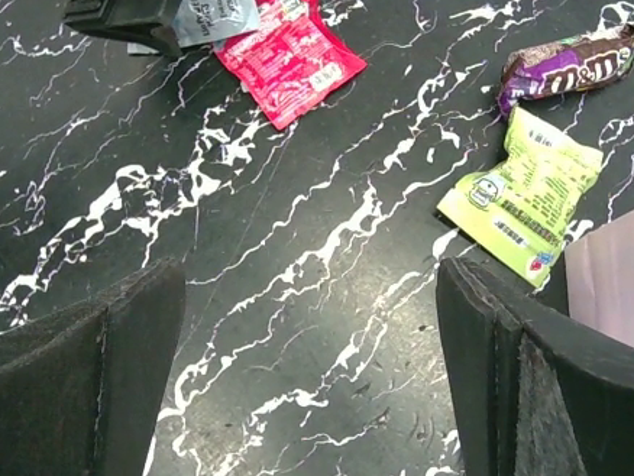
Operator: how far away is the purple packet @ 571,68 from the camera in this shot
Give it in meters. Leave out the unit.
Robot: 0.372
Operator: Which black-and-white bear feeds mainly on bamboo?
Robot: The giant panda
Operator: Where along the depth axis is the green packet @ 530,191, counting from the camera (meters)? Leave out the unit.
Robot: 0.374
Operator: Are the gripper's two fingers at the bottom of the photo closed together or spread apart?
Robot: Spread apart
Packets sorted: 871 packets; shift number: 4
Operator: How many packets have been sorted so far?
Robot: 871 packets
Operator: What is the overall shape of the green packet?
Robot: The green packet is roughly rectangular.
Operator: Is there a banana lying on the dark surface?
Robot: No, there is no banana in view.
